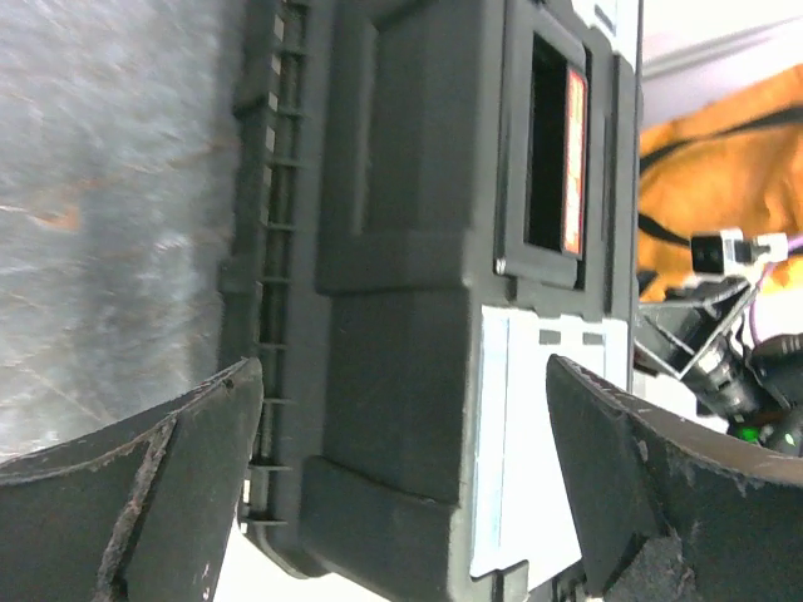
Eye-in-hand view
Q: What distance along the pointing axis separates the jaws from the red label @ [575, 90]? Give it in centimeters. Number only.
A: 15.2
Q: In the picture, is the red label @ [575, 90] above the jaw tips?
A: yes
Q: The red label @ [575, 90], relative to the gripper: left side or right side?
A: right
